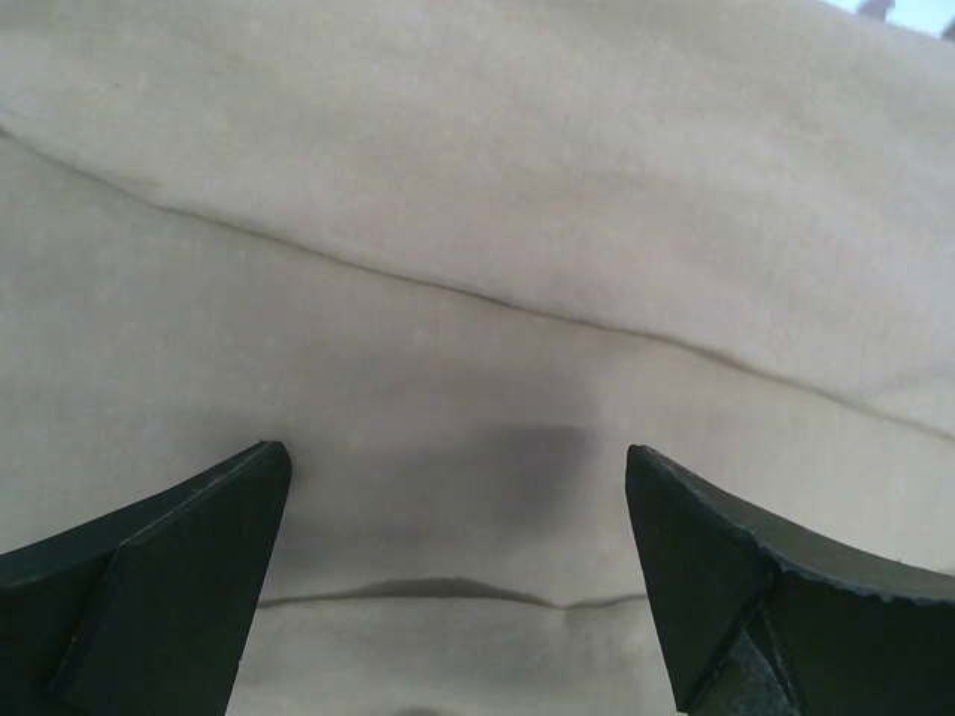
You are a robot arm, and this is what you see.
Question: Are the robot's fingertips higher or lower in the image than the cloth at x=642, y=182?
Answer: lower

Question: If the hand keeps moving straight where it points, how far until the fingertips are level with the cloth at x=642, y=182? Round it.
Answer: around 6cm

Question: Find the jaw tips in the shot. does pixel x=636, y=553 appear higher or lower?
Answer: lower

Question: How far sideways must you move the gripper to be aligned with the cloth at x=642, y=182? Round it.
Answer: 5cm to the right

